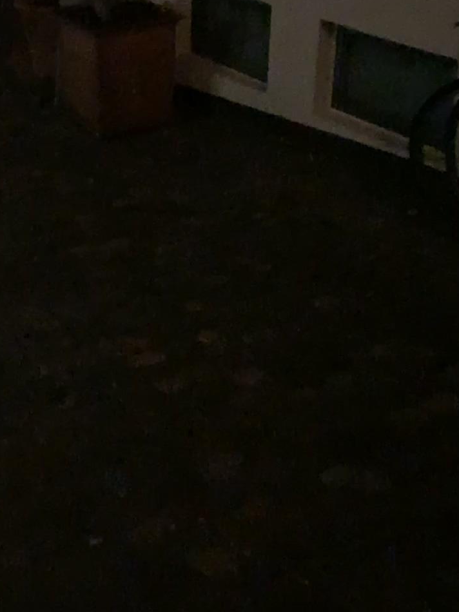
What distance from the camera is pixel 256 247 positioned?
3.61 m

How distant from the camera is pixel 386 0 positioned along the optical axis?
13.1 ft

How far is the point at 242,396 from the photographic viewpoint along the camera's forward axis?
2685 mm

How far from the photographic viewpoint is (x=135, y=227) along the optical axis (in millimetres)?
3758

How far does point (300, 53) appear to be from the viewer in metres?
4.56

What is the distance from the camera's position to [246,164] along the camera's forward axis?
445 cm

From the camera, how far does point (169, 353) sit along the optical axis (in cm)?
289

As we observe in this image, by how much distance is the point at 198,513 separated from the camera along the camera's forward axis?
2.24 metres
